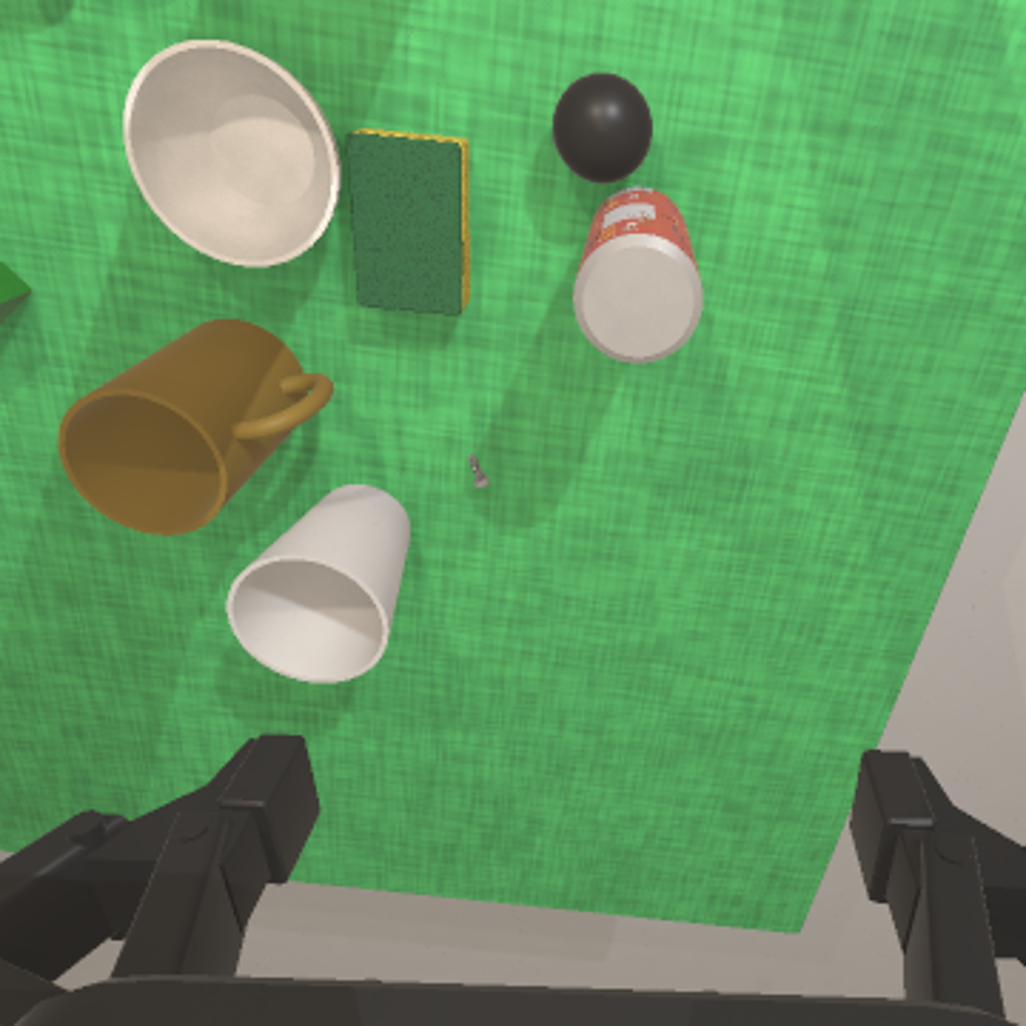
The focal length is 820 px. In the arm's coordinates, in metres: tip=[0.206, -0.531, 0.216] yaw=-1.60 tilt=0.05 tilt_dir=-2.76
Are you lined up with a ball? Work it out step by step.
Ball: at (602, 126)
Where the gripper would land: (616, 339)
Gap right in the picture ≈ -0.008 m
Gap up in the picture ≈ 0.073 m
Picture right, in the arm's axes = (cos(yaw), sin(yaw)) = (cos(-1.60), sin(-1.60)) = (-0.029, -1.000)
Picture up, in the arm's axes = (-sin(yaw), cos(yaw)) = (1.000, -0.029)
Move = gap right × picture right + gap up × picture up = -0.008 × (-0.029, -1.000) + 0.073 × (1.000, -0.029) = (0.073, 0.006) m
Target = tip + move = (0.206, -0.531) + (0.073, 0.006) = (0.279, -0.525) m
Distance to move = √(0.073² + 0.006²) = 0.073 m
Lined up (within 0.02 m)? 0.073 ≥ 0.02, so no
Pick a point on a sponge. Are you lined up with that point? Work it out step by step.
Sponge: at (411, 220)
Where the gripper would land: (616, 339)
Gap right in the picture ≈ -0.107 m
Gap up in the picture ≈ 0.027 m
Picture right, in the arm's axes = (cos(yaw), sin(yaw)) = (cos(-1.60), sin(-1.60)) = (-0.029, -1.000)
Picture up, in the arm's axes = (-sin(yaw), cos(yaw)) = (1.000, -0.029)
Move = gap right × picture right + gap up × picture up = -0.107 × (-0.029, -1.000) + 0.027 × (1.000, -0.029) = (0.030, 0.106) m
Target = tip + move = (0.206, -0.531) + (0.030, 0.106) = (0.236, -0.425) m
Distance to move = √(0.030² + 0.106²) = 0.110 m
Lined up (within 0.02 m)? 0.110 ≥ 0.02, so no
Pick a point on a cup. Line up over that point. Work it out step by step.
Cup: at (323, 602)
Where the gripper would land: (616, 339)
Gap right in the picture ≈ -0.185 m
Gap up in the picture ≈ -0.199 m
Picture right, in the arm's axes = (cos(yaw), sin(yaw)) = (cos(-1.60), sin(-1.60)) = (-0.029, -1.000)
Picture up, in the arm's axes = (-sin(yaw), cos(yaw)) = (1.000, -0.029)
Move = gap right × picture right + gap up × picture up = -0.185 × (-0.029, -1.000) + (-0.199) × (1.000, -0.029) = (-0.194, 0.191) m
Target = tip + move = (0.206, -0.531) + (-0.194, 0.191) = (0.012, -0.340) m
Distance to move = √((-0.194)² + 0.191²) = 0.272 m
Already lined up (within 0.02 m)? 0.272 ≥ 0.02, so no
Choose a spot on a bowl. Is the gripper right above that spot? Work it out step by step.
Bowl: at (232, 152)
Where the gripper would land: (616, 339)
Gap right in the picture ≈ -0.203 m
Gap up in the picture ≈ 0.055 m
Picture right, in the arm's axes = (cos(yaw), sin(yaw)) = (cos(-1.60), sin(-1.60)) = (-0.029, -1.000)
Picture up, in the arm's axes = (-sin(yaw), cos(yaw)) = (1.000, -0.029)
Move = gap right × picture right + gap up × picture up = -0.203 × (-0.029, -1.000) + 0.055 × (1.000, -0.029) = (0.061, 0.201) m
Target = tip + move = (0.206, -0.531) + (0.061, 0.201) = (0.267, -0.330) m
Distance to move = √(0.061² + 0.201²) = 0.210 m
Lined up (within 0.02 m)? 0.210 ≥ 0.02, so no
